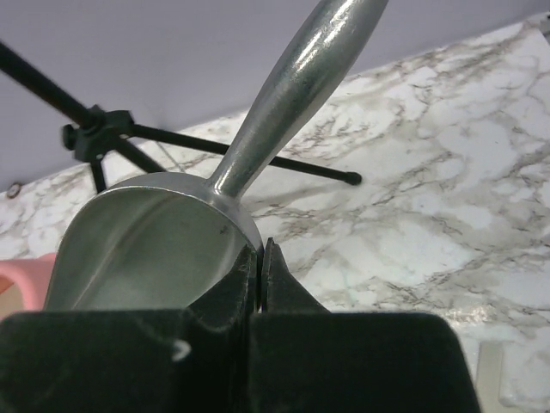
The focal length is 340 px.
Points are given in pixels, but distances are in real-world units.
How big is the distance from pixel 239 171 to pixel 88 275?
90 millimetres

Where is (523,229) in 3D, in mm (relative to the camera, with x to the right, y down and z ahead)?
(289, 25, 391)

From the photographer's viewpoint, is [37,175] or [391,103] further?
[37,175]

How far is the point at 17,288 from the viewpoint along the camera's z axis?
52.0 cm

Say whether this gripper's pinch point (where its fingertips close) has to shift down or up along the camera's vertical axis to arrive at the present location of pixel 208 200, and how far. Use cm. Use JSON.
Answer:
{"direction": "up", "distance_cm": 2.3}

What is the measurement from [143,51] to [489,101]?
0.499 metres

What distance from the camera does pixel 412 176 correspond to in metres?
0.460

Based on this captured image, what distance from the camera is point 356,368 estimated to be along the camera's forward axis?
1.20 inches

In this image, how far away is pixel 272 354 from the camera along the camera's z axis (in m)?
0.032

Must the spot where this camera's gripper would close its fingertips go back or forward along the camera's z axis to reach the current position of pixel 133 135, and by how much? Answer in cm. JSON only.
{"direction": "forward", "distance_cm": 18.2}

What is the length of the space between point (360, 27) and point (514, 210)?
0.404m

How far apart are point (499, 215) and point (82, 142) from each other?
469 mm

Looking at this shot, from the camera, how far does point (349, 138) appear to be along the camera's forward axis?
1.696 ft

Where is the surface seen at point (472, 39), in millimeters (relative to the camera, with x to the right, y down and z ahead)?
(300, -260, 513)

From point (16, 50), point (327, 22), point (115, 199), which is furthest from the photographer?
point (16, 50)

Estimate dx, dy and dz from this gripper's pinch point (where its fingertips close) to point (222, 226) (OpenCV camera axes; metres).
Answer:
(-0.018, -0.011, 0.001)

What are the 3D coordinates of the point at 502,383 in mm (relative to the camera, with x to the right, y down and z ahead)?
(232, 180, 344)

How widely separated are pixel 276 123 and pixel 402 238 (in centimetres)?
36.5

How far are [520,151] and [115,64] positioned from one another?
58.0 cm

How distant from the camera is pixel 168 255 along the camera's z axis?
16.1 cm

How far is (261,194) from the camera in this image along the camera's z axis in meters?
0.529

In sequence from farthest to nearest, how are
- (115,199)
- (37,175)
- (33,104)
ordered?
(37,175) → (33,104) → (115,199)

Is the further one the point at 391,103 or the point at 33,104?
the point at 33,104

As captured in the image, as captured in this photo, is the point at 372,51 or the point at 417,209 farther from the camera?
the point at 372,51

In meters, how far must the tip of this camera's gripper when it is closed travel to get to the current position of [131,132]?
0.242

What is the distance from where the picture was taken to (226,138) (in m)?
0.598

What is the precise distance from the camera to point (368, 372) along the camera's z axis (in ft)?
0.099
